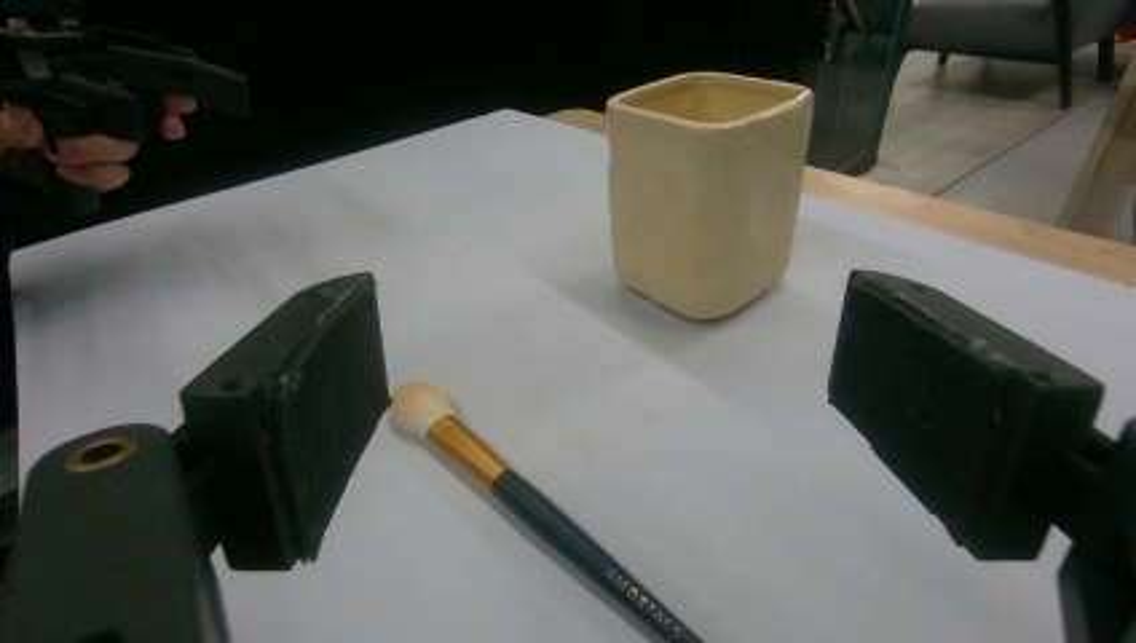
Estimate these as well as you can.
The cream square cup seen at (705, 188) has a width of 9.9 cm.
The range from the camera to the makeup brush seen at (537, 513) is 21.6 cm.
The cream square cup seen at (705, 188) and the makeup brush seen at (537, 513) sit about 16.2 cm from each other.
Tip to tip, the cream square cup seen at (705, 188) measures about 14.1 cm.
